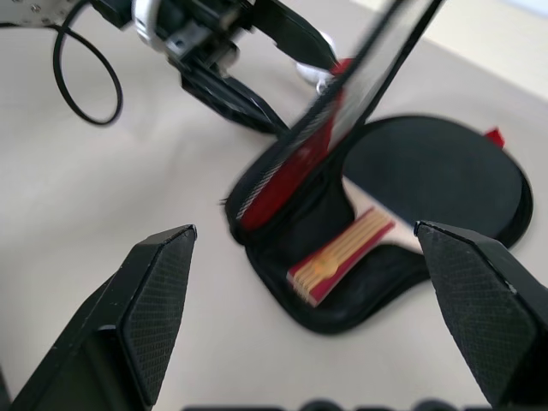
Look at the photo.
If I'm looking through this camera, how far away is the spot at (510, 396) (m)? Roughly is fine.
0.06 m

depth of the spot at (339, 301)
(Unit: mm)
229 mm

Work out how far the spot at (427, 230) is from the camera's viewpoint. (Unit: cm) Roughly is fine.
10 cm

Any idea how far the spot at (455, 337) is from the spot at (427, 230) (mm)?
31 mm

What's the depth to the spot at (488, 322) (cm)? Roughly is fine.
7 cm

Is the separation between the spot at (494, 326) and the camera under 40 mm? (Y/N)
N

